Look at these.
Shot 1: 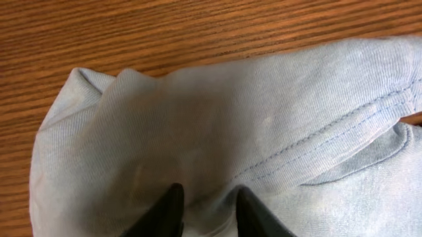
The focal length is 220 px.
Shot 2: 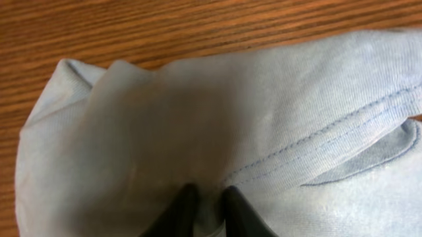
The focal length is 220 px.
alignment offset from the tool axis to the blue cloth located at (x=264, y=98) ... right 2.3 cm and up 4.0 cm
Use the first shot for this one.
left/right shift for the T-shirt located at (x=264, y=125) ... right 2.4 cm
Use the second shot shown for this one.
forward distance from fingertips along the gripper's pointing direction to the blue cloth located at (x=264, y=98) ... 1.5 cm
